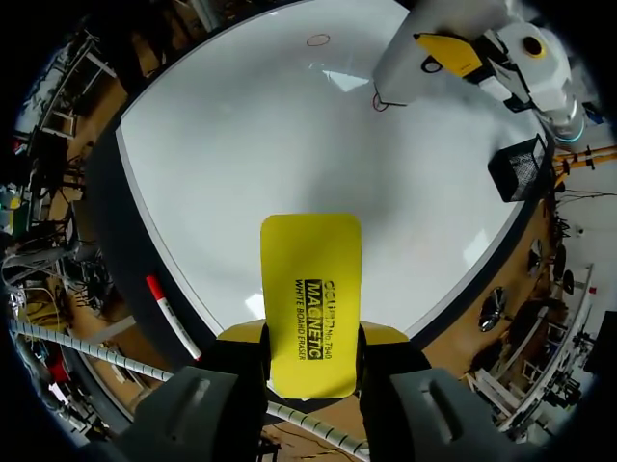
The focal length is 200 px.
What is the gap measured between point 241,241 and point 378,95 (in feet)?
0.825

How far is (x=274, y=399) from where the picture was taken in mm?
231

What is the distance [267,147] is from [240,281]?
0.157 m

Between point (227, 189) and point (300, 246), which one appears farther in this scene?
point (227, 189)

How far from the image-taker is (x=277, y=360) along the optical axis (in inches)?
3.38

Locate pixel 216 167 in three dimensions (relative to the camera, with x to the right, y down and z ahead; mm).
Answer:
(-115, -81, 213)

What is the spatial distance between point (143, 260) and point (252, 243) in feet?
0.606

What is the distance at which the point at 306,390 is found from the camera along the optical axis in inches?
3.35

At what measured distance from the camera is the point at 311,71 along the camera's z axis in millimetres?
207

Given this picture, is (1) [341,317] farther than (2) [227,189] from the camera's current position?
No

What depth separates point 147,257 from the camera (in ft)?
0.719

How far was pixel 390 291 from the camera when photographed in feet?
0.730

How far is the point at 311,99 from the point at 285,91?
3.6 cm

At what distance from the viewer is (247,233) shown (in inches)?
8.54

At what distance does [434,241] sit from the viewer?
221 millimetres

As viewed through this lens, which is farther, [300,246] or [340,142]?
[340,142]

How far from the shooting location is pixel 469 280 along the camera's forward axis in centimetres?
22.5

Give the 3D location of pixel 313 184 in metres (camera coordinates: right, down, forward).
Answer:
(0.000, -0.056, 0.215)

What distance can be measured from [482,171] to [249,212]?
0.334 m

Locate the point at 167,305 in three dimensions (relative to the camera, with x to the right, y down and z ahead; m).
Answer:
(-0.204, 0.098, 0.218)
